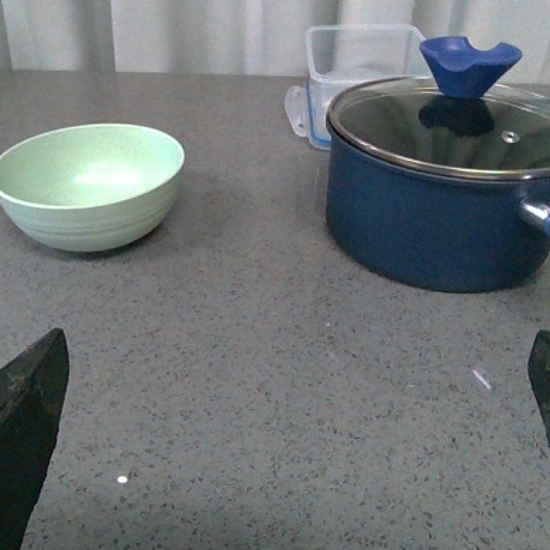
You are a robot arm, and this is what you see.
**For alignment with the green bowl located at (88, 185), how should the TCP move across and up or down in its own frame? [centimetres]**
The gripper should go 13.3 cm to the left and 13.5 cm down.

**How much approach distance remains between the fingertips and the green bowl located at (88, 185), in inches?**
It's 13.0 in.

